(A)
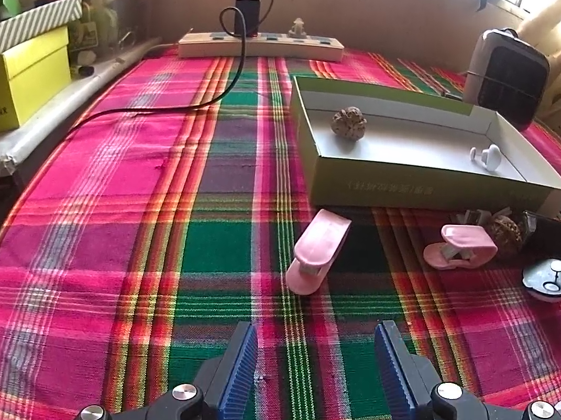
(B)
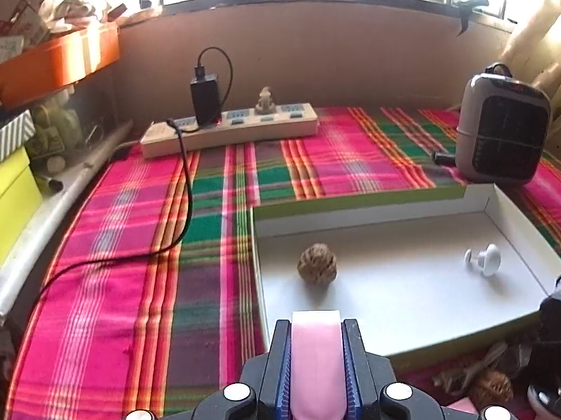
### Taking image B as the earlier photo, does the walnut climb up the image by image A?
Yes

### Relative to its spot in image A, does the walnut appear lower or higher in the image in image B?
Lower

